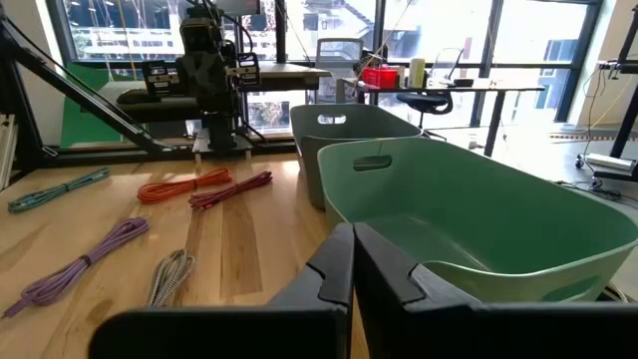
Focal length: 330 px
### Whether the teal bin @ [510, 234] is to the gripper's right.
yep

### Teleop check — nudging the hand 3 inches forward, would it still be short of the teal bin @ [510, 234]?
yep

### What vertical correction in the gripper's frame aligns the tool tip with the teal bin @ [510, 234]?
down: 4.8 inches

